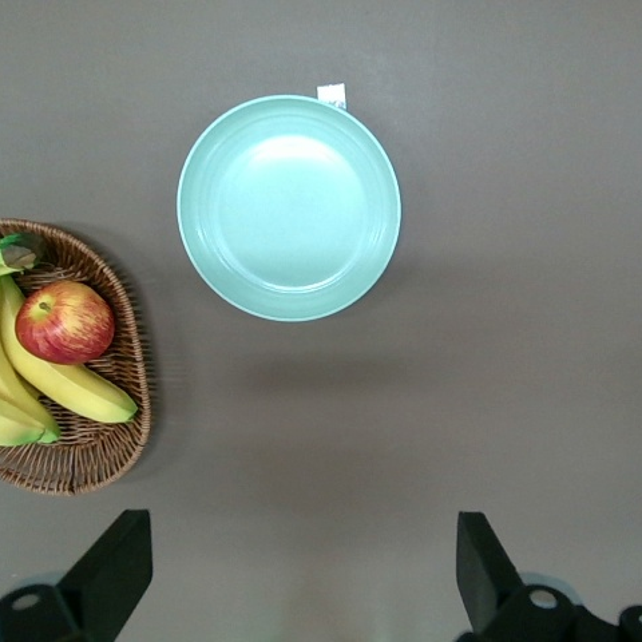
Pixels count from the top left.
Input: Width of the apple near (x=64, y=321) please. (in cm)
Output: 7.7cm
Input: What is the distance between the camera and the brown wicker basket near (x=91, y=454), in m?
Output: I'd estimate 0.545m.
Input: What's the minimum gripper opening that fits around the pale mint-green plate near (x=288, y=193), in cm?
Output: I'd estimate 19.8cm.
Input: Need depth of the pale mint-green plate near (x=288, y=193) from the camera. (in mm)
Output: Looks like 475mm.
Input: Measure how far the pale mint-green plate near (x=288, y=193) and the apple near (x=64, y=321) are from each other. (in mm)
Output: Close to 225mm.
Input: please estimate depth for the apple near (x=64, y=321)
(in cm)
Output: Somewhere near 44.1cm.
